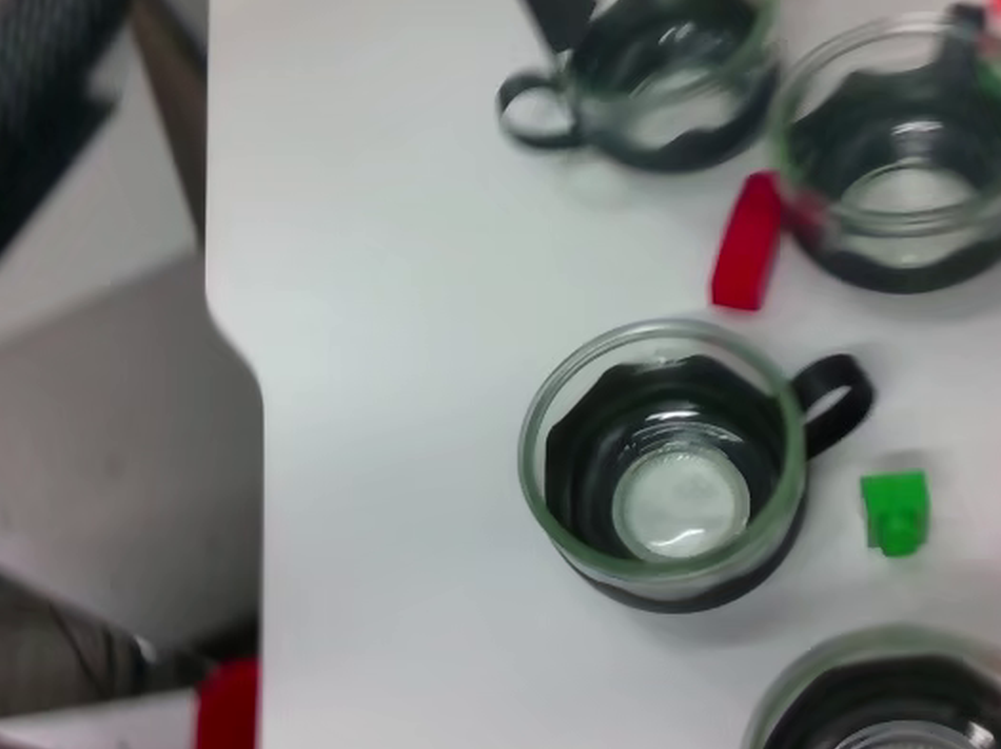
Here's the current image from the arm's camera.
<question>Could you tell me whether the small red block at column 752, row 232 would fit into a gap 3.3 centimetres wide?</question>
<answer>yes</answer>
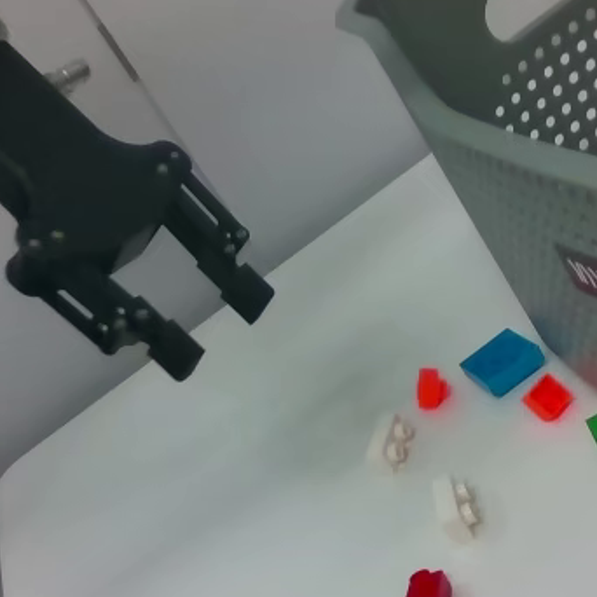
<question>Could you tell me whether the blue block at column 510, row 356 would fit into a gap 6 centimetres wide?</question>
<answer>yes</answer>
